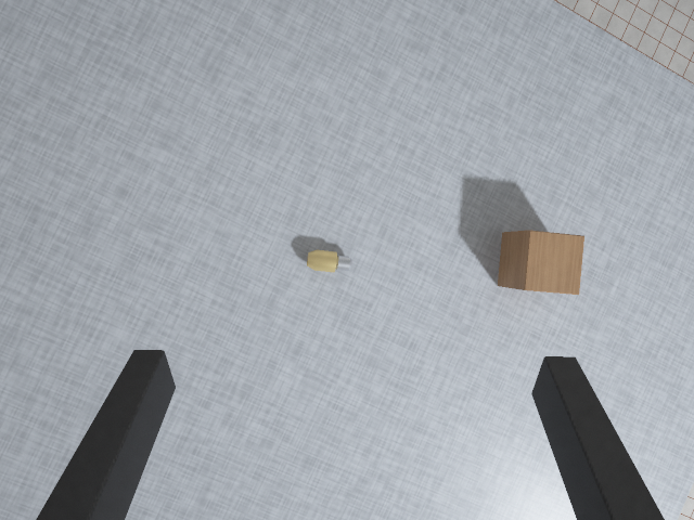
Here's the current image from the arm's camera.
Prompt: Say the depth of the plug at (x=328, y=261).
a. 41.7 cm
b. 79.7 cm
c. 21.8 cm
Response: a. 41.7 cm

Prompt: Distance from the point at (x=594, y=43) to the cube at (x=541, y=261)?
a. 23.2 cm
b. 44.5 cm
Response: a. 23.2 cm

Prompt: Does the cube at (x=541, y=261) lie beyond 58 cm of the camera?
a. No
b. Yes
Response: a. No

Prompt: Tell me if the point at (x=689, y=469) is nearer to the camera than 90 cm.
a. Yes
b. No
Response: a. Yes

Prompt: Work out how far the point at (x=654, y=379) is from the camera's viewpoint.
a. 27.0 cm
b. 48.4 cm
c. 86.9 cm
Response: b. 48.4 cm

Prompt: For this image, determine the depth of the point at (x=437, y=333).
a. 26.4 cm
b. 45.1 cm
Response: b. 45.1 cm

Prompt: Estimate how far the plug at (x=328, y=261) lies from the point at (x=654, y=379) in the physical scene.
a. 35.2 cm
b. 16.3 cm
Response: a. 35.2 cm

Prompt: How far back from the lens is the point at (x=47, y=256)?
a. 40.2 cm
b. 21.7 cm
Response: a. 40.2 cm

